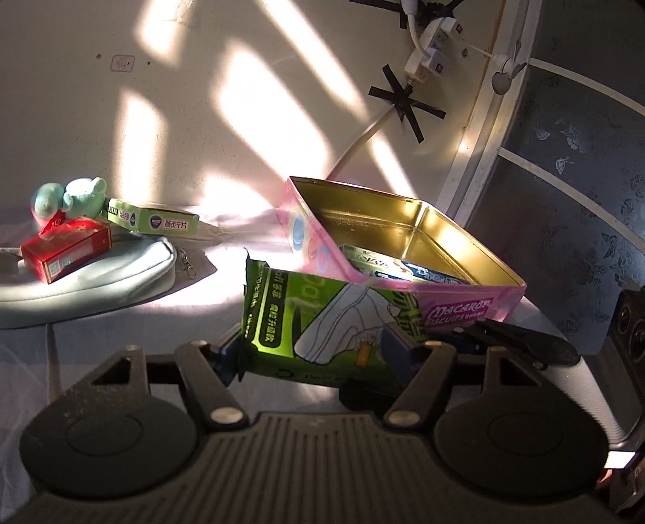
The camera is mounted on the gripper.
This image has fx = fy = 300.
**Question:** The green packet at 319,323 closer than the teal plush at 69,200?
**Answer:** Yes

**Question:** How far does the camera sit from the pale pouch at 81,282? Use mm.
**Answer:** 196mm

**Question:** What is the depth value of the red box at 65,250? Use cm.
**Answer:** 19.8cm

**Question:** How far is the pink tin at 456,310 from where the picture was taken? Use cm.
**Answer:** 31.4cm

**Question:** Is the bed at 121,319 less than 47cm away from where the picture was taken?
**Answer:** Yes

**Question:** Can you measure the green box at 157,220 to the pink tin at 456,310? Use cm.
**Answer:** 34.0cm

